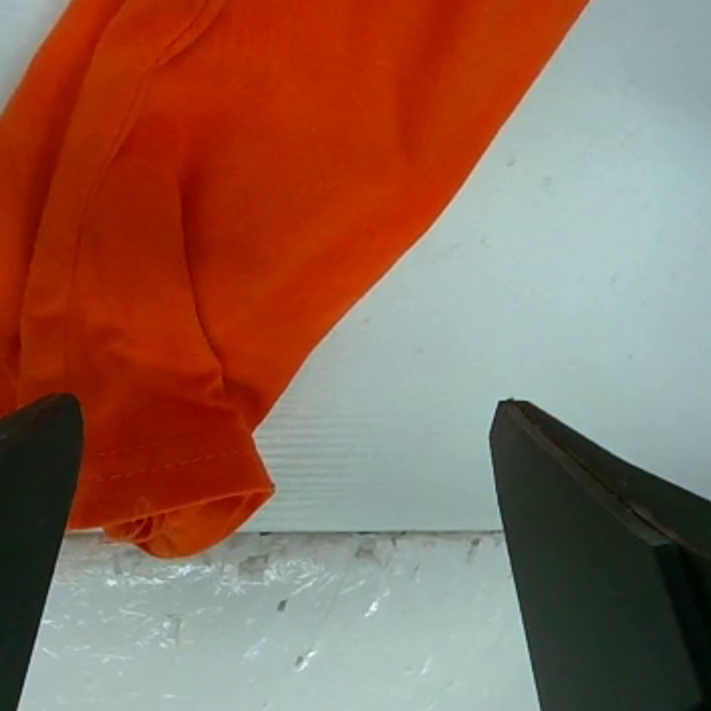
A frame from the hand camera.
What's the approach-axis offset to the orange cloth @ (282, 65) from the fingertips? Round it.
9 cm
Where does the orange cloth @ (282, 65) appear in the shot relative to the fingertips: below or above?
Above
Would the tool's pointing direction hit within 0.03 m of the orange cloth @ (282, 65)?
Yes
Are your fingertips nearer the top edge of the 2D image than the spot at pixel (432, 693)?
Yes
